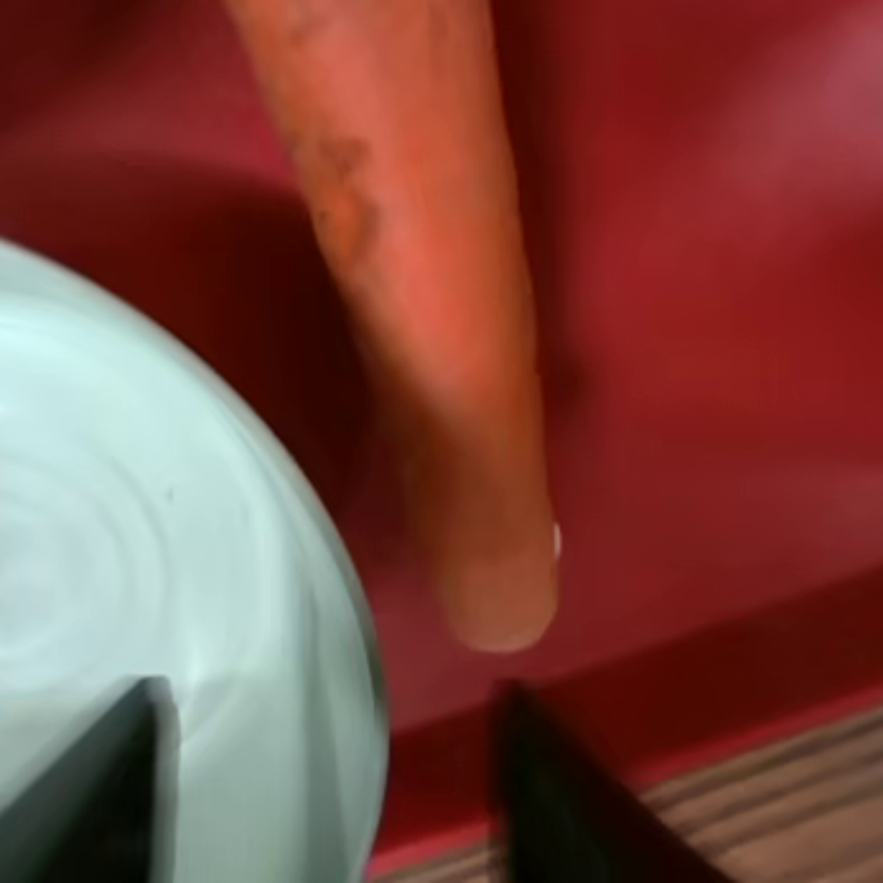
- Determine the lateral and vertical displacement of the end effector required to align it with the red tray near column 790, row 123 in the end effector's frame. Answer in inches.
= right by 2.7 and up by 2.3
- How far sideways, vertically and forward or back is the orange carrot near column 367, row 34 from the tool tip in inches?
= right by 0.2, up by 2.8 and forward by 1.2
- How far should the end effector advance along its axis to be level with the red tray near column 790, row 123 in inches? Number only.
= 2.4
